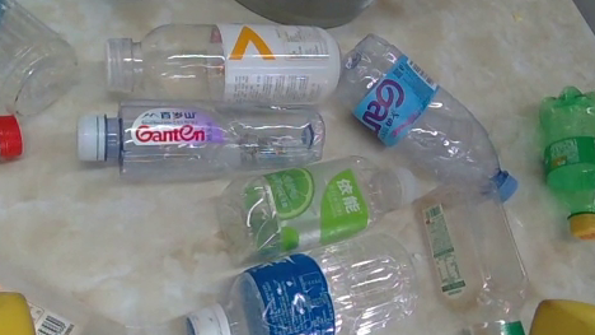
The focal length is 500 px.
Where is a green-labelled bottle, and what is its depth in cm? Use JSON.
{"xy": [579, 159], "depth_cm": 48.4}
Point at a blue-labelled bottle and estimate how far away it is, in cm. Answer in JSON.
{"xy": [293, 306], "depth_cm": 31.5}
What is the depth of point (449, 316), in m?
0.421
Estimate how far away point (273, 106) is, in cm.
40.1
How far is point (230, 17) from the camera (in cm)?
47.7
